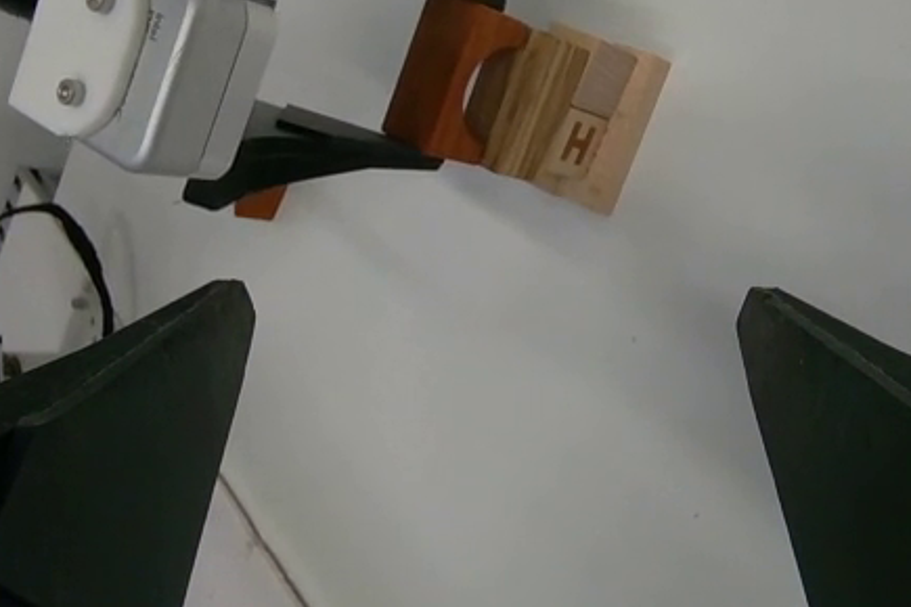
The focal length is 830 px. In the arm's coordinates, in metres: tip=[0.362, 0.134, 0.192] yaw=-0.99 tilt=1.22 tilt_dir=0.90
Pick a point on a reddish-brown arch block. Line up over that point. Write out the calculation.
Reddish-brown arch block: at (457, 36)
Spot straight below the gripper: (855, 353)
Offset right in the image ~ -0.096 m
Offset up in the image ~ 0.116 m
Image right, in the arm's axes = (cos(yaw), sin(yaw)) = (cos(-0.99), sin(-0.99)) = (0.549, -0.836)
Image up, in the arm's axes = (-sin(yaw), cos(yaw)) = (0.836, 0.549)
Move = offset right * image right + offset up * image up = -0.096 * (0.549, -0.836) + 0.116 * (0.836, 0.549) = (0.044, 0.144) m
Target = tip + move = (0.362, 0.134) + (0.044, 0.144) = (0.406, 0.278) m
Distance to move = sqrt(0.044**2 + 0.144**2) = 0.151 m
Lined up before the move (within 0.02 m)? 0.151 >= 0.02, so no
